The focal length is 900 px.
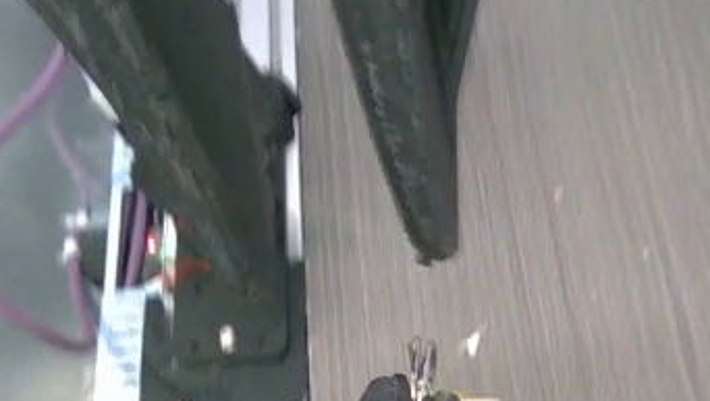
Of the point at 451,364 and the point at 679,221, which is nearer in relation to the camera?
the point at 451,364

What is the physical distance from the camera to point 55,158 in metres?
0.646

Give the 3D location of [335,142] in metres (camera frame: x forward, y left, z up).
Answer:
(0.630, 0.012, 0.039)

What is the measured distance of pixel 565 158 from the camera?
1.975 feet

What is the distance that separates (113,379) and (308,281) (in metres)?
0.132

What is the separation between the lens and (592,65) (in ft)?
2.113

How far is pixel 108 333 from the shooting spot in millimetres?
564

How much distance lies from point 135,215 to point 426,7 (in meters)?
0.506

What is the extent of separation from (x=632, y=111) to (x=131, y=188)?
34.6 cm

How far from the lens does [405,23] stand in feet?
0.413

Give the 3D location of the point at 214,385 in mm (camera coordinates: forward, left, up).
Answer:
(535, 82, -110)

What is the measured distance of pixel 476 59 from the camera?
0.657 meters

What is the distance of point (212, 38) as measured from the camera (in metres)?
0.163

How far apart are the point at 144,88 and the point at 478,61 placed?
542 millimetres

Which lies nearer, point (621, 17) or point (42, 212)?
point (42, 212)

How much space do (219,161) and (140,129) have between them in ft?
0.046

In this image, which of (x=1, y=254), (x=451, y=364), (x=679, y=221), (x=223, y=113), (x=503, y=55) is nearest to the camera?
(x=223, y=113)

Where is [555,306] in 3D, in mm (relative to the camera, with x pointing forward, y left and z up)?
(544, -125, -65)

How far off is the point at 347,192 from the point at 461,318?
0.394 ft

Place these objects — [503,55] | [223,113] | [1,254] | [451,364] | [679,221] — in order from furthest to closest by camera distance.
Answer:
[503,55], [1,254], [679,221], [451,364], [223,113]

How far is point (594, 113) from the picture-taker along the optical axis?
621 millimetres

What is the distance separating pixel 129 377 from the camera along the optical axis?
0.547m

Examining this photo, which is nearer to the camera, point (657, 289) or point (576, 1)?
point (657, 289)
